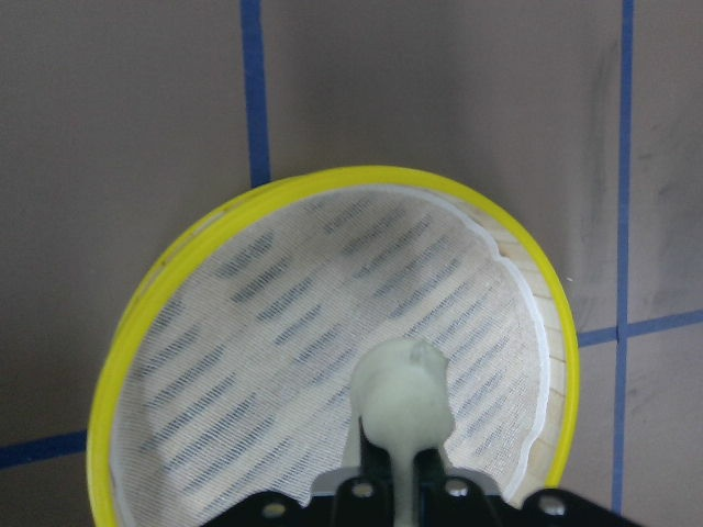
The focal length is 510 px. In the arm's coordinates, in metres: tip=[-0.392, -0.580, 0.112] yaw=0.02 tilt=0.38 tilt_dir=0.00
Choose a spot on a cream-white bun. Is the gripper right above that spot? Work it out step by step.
Cream-white bun: pixel (400, 397)
Going straight down, the gripper lands at: (307, 361)
Offset right in the image ≈ -0.003 m
Offset up in the image ≈ 0.020 m (measured parallel to the ground, though from here the point appears below the landing spot)
Image right, in the arm's axes = (cos(yaw), sin(yaw)) = (cos(0.02), sin(0.02)) = (1.000, 0.020)
Image up, in the arm's axes = (-sin(yaw), cos(yaw)) = (-0.020, 1.000)
Move = offset right · image right + offset up · image up = -0.003 · (1.000, 0.020) + 0.020 · (-0.020, 1.000) = (-0.003, 0.020) m
New position = tip + move = (-0.392, -0.580) + (-0.003, 0.020) = (-0.395, -0.560) m
Length of the move = √((-0.003)² + 0.020²) = 0.02022 m
Lined up (within 0.02 m)? 0.02022 ≥ 0.02, so no
